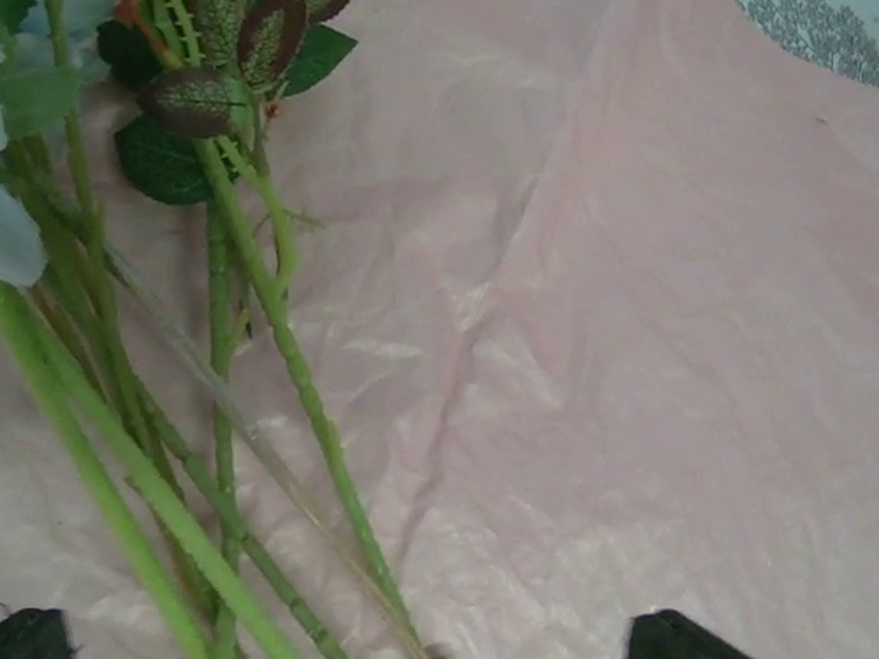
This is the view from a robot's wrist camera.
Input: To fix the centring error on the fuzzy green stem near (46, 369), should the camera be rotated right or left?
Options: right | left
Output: left
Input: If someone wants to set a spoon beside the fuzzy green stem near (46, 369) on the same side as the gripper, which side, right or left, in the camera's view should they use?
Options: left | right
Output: right
